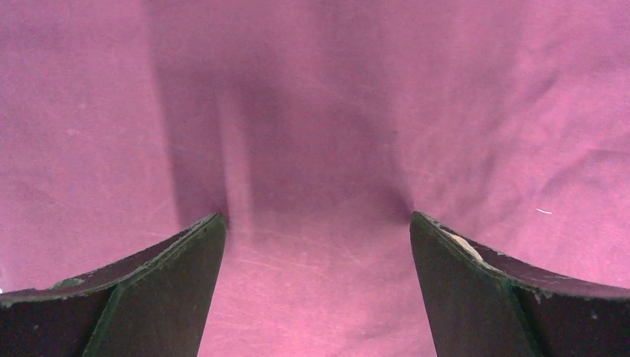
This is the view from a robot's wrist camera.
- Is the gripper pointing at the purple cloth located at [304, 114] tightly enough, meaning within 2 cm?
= Nope.
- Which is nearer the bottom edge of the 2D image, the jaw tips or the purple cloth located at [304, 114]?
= The jaw tips.
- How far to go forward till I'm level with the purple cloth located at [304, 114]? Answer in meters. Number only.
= 0.027
